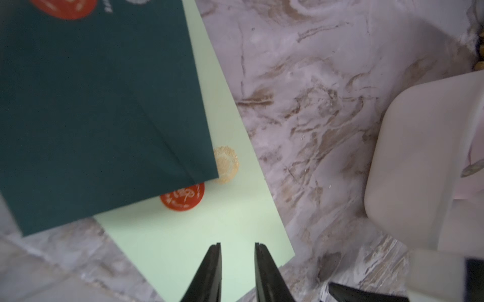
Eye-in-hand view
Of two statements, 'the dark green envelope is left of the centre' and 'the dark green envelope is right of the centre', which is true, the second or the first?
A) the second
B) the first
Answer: B)
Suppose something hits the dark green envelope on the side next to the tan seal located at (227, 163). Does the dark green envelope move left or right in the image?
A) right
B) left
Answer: B)
